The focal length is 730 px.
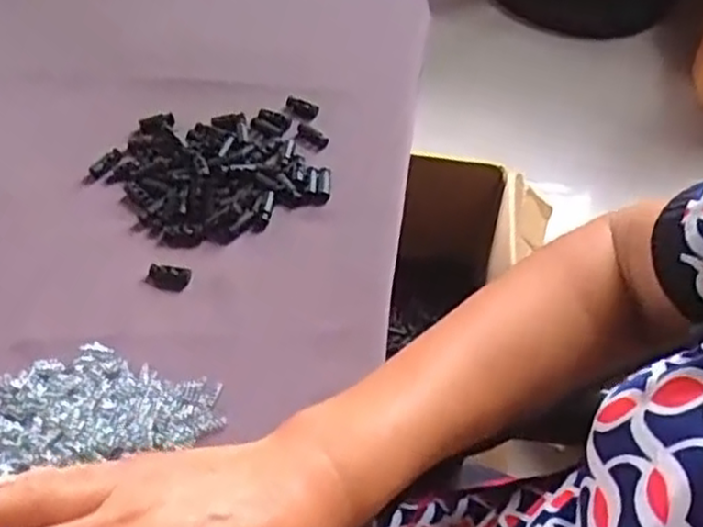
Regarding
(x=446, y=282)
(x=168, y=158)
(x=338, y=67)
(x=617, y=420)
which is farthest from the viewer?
(x=446, y=282)

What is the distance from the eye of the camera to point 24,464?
353mm

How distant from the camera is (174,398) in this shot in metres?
0.384

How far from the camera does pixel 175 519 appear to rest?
28.1cm

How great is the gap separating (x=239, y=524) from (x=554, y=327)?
17.0 centimetres

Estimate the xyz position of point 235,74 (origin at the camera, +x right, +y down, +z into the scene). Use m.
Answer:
(-0.086, -0.140, 0.539)

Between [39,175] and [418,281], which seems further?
[418,281]

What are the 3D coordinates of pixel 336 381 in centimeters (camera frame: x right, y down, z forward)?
(-0.8, 6.5, 40.4)

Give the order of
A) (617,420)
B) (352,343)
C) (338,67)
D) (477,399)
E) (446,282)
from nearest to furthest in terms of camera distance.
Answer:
(617,420) < (477,399) < (352,343) < (338,67) < (446,282)

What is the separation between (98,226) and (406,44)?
28.1 cm

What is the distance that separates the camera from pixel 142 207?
47.0cm

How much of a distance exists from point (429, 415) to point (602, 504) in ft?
0.311

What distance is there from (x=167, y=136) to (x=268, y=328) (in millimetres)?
171

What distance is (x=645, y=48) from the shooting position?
1638 millimetres

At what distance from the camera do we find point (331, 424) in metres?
0.323

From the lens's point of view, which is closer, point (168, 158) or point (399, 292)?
point (168, 158)

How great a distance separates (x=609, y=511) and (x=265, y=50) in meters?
0.413

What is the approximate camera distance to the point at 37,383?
0.384 m

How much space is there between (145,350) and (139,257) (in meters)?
0.068

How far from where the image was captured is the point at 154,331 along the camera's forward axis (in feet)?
1.362

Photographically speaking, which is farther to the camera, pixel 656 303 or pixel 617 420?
pixel 656 303

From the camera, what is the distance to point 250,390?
1.296 feet

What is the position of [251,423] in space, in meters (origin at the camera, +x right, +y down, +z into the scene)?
(-0.052, 0.084, 0.383)
